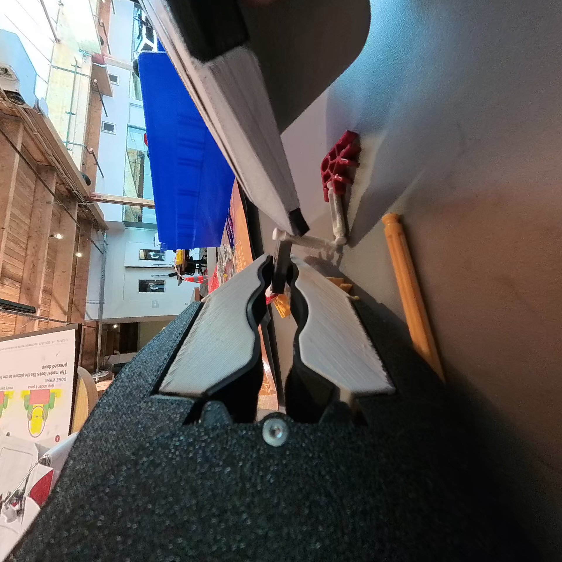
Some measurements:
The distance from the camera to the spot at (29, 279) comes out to 4380mm.
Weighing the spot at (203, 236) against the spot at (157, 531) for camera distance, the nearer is the spot at (157, 531).
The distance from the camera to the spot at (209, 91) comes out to 63mm.
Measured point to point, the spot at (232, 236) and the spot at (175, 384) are 234mm apart.
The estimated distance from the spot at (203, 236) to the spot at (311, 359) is 357mm.
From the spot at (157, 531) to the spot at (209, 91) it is 95mm.
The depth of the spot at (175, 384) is 65mm.
